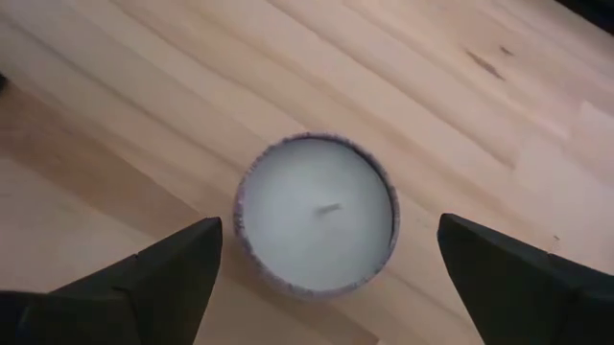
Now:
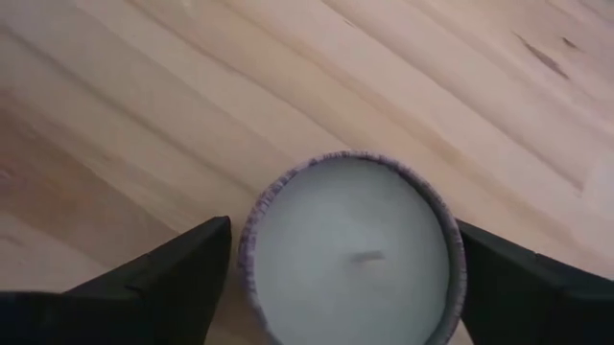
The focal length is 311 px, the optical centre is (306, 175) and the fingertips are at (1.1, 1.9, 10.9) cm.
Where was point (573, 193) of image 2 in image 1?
[505, 171]
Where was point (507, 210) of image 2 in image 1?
[451, 186]
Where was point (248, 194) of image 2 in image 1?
[241, 172]
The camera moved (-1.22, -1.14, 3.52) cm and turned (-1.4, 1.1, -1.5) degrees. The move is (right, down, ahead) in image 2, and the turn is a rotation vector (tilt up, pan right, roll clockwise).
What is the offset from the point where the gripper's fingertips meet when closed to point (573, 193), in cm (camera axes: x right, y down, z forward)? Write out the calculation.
Match in image 1: (505, 171)
Lens distortion: small
Without the rotation = (505, 171) rotated by (1.4, -1.1, 1.5) degrees = (497, 169)
Parallax in x = 497 - 573 = -76 px
Pixels from centre = 497 - 306 = 191 px
Depth = (focal length · move right - pixels from centre · move ahead) / parallax = (311 · (-1.22) - 191 · 3.52) / (-76) = (-379.42 - 672.32) / (-76) = -1051.74 / (-76) = 13.8 cm
Right of the camera ≈ 12.0 cm
Down from the camera ≈ 0.8 cm
From the fingertips = (right, down, depth) - fingertips = (12.0, 0.8, 13.8) - (1.1, 1.9, 10.9) = (10.9, -1.1, 2.9) cm
Is that point where the fingertips would close? no
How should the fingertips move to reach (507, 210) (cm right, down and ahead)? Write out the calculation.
Match in image 1: (451, 186)
Lens distortion: small
Without the rotation = (451, 186) rotated by (1.4, -1.1, 1.5) degrees = (443, 182)
Parallax in x = 443 - 507 = -64 px
Pixels from centre = 443 - 306 = 137 px
Depth = (focal length · move right - pixels from centre · move ahead) / parallax = (311 · (-1.22) - 137 · 3.52) / (-64) = (-379.42 - 482.24) / (-64) = -861.66 / (-64) = 13.5 cm
Right of the camera = (x - centre x) · depth / focal length = (507 - 306) · 13.5 / 311 = 8.7 cm
Down from the camera = (y - centre y) · depth / focal length = (210 - 175) · 13.5 / 311 = 1.5 cm
From the fingertips = (right, down, depth) - fingertips = (8.7, 1.5, 13.5) - (1.1, 1.9, 10.9) = (7.6, -0.4, 2.6) cm
Is that point where the fingertips would close? no
